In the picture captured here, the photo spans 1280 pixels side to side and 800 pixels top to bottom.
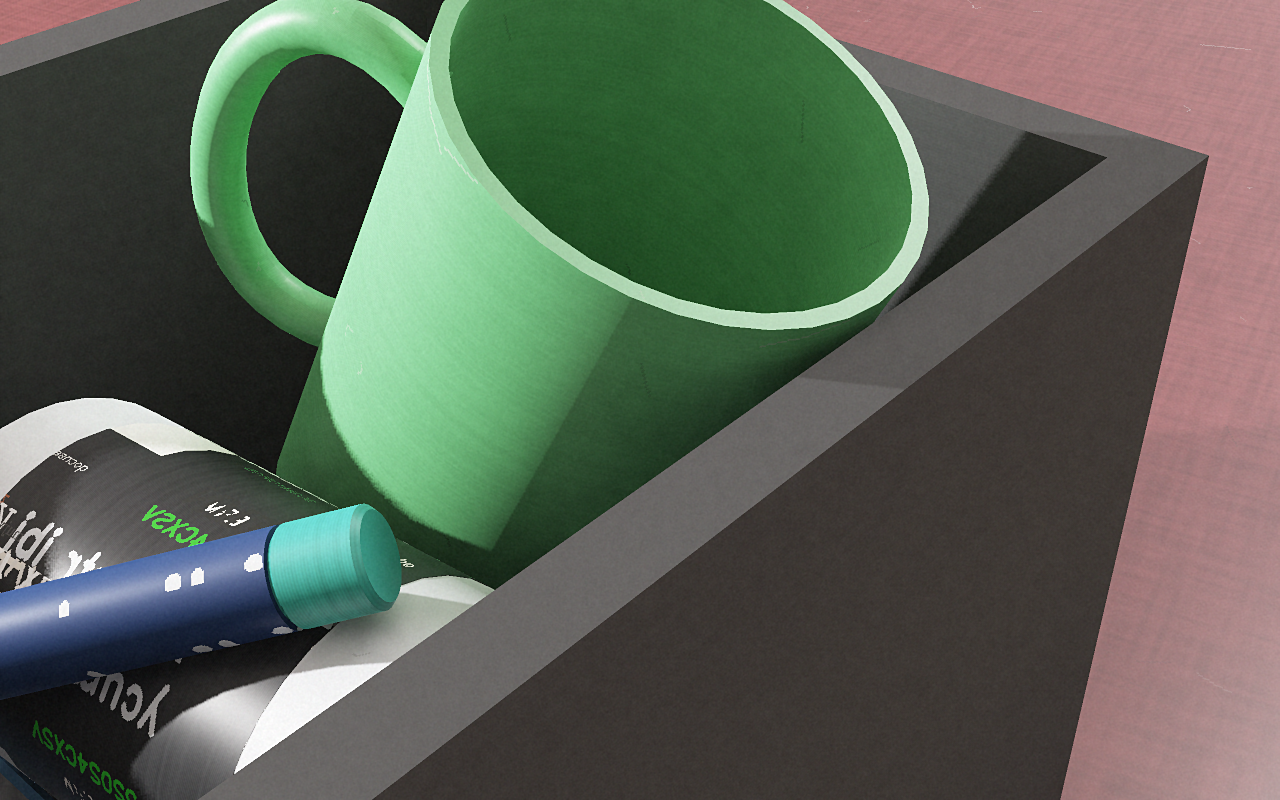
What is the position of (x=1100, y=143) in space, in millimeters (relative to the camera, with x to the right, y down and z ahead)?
(84, -47, 311)

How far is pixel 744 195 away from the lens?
31.7cm

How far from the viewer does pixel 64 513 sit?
0.266 meters

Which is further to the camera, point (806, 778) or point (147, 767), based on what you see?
point (806, 778)

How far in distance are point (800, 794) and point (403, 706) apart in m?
0.101

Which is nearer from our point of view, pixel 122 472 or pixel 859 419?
pixel 859 419

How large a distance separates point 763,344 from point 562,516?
5.1 cm

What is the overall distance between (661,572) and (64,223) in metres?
0.193

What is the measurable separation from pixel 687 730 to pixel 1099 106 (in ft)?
1.899

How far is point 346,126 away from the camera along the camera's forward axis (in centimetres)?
39.9

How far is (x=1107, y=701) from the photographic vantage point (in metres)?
0.434

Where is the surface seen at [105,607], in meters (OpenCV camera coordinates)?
(-0.073, 0.028, 0.234)

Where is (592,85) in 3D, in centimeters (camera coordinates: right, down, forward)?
(-0.9, -5.7, 30.9)

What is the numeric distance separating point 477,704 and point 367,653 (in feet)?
0.164

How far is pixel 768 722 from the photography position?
24.7cm

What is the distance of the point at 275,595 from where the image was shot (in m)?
0.228

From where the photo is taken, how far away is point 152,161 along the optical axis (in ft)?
1.176

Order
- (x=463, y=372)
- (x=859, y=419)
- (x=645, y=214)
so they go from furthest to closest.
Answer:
1. (x=645, y=214)
2. (x=463, y=372)
3. (x=859, y=419)

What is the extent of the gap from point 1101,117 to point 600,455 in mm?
530

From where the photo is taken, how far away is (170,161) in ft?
1.189

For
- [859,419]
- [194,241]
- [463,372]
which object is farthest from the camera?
[194,241]

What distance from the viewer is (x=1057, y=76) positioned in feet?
2.529
